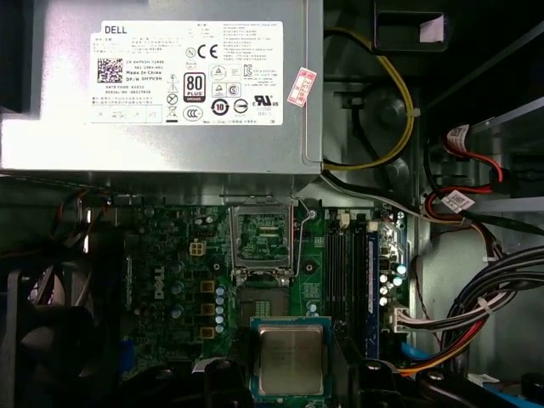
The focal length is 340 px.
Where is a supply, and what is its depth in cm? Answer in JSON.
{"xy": [171, 153], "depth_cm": 13.4}
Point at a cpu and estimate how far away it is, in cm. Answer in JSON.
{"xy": [291, 358], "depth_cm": 15.1}
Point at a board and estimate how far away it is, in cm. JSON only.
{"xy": [171, 280], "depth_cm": 27.3}
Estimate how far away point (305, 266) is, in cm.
27.4
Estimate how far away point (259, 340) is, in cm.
15.2
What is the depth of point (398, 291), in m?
0.272
